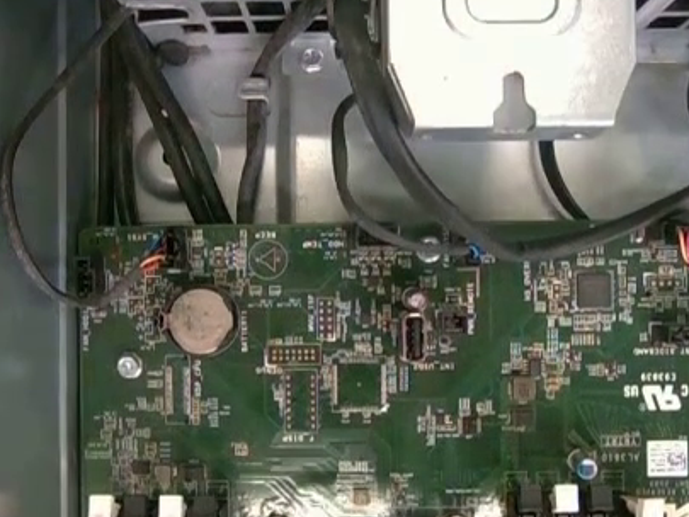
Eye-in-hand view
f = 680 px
**Can you tell how far the surface at (x=587, y=512) is from the camera?**
0.198 m

**Distance of the surface at (x=274, y=90) relative to the surface at (x=182, y=179)?**
0.043 m

**distance from camera to the surface at (x=274, y=90)?**
0.230 m

**Next, the distance between the surface at (x=587, y=512) and the surface at (x=535, y=39).**
0.141 m

**how far away is the surface at (x=533, y=62) from the camera in this shot**
0.132 m

**0.06 m: is the surface at (x=535, y=39) farther than that from the camera?**
Yes

**Roughly how far is the surface at (x=286, y=160) from the surface at (x=533, y=62) in the actual scene?**
0.112 m

